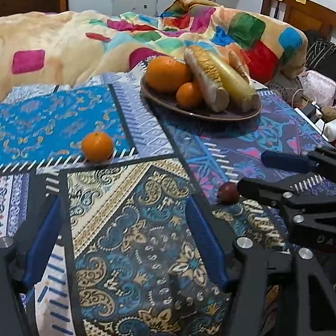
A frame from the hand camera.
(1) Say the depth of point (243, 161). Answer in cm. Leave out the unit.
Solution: 25.5
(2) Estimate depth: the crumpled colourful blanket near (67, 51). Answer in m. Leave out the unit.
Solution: 0.476
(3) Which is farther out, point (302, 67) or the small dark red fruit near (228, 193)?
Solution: point (302, 67)
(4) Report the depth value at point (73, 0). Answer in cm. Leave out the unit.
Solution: 144.1
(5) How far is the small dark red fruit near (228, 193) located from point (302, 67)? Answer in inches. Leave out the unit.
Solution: 33.5
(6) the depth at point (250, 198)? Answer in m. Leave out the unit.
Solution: 0.181
